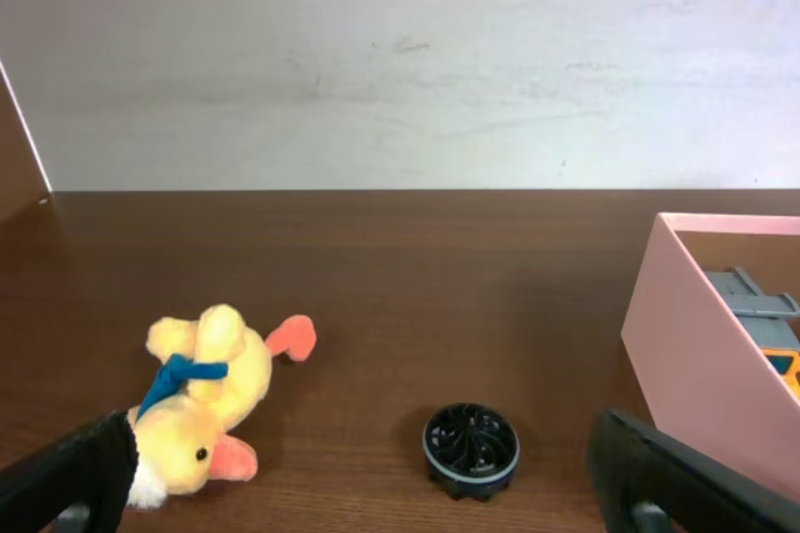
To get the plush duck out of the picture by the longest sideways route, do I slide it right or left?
right
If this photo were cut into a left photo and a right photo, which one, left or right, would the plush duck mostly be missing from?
right
